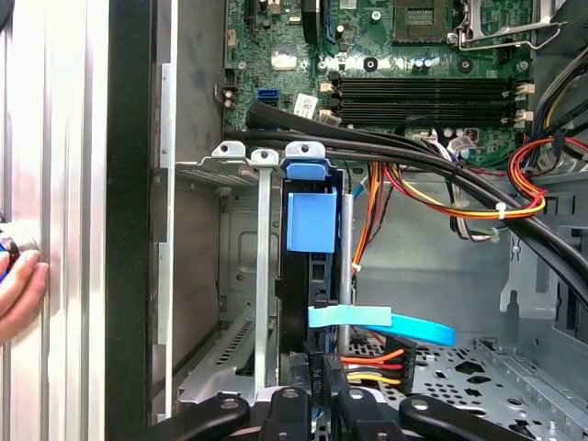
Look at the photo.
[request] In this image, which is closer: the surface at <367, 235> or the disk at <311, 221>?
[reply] the disk at <311, 221>
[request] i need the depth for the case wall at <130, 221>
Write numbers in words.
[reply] fifteen centimetres
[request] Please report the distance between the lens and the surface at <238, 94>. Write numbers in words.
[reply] thirty centimetres
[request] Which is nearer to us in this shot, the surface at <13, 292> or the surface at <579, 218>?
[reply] the surface at <579, 218>
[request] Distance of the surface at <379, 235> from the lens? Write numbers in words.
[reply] thirty-two centimetres
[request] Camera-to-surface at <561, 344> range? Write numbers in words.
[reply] twenty-four centimetres
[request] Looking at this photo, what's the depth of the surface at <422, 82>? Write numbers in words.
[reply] twenty-nine centimetres
